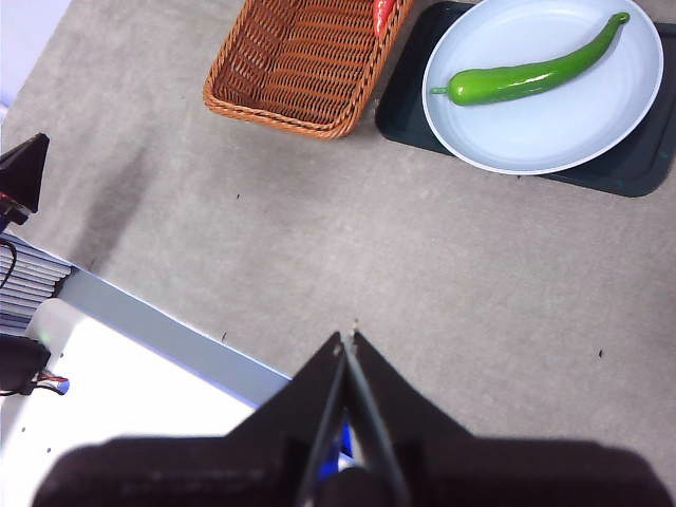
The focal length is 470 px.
| blue plate (x, y) | (548, 133) |
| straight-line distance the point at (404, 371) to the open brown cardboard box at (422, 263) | can't see any open brown cardboard box |
| 3D dist the point at (437, 131) to the pepper at (527, 73) | 9.0 cm |
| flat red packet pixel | not in the image |
| wicker basket pixel | (295, 62) |
